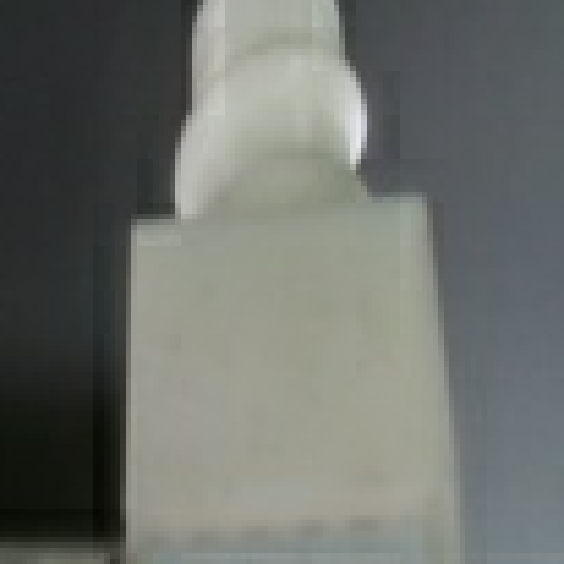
(1) Compute the depth of the spot at pixel (95,167) in camera coordinates. Use m.
Solution: 0.181
(2) Estimate the distance between the camera and the spot at pixel (517,479). Use m.
Solution: 0.198
(3) Is the spot at pixel (52,561) at less than 0.09 m from the camera? True or false?
Solution: False
(4) Could you estimate how far the spot at pixel (555,150) is from the camera? Use m.
Solution: 0.189
(5) Quick check: how far is the spot at pixel (57,260) from the spot at pixel (539,347)? Use m.
Solution: 0.106
(6) What depth would a depth sensor at the camera report for the spot at pixel (57,260)? Use m.
Solution: 0.183
(7) Work out how far the spot at pixel (539,347) is from the camera's viewpoint. Use m.
Solution: 0.195
